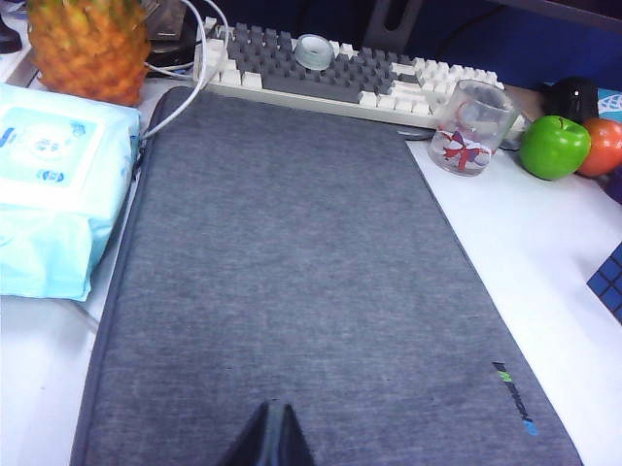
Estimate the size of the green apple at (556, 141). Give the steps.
Real size ~ 7.7 cm
Endpoints: (541, 177), (567, 119)
Size in pixels = sqrt((567 - 541)**2 + (177 - 119)**2) = 64 px
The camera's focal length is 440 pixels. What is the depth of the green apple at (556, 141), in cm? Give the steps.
Depth = focal length * real size / size in pixels = 440 * 7.7 / 64 = 52.9 cm
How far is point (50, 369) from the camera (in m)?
0.248
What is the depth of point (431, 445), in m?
0.238
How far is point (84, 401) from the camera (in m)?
0.215
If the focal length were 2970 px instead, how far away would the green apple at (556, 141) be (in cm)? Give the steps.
Depth = focal length * real size / size in pixels = 2970 * 7.7 / 64 = 357.3 cm
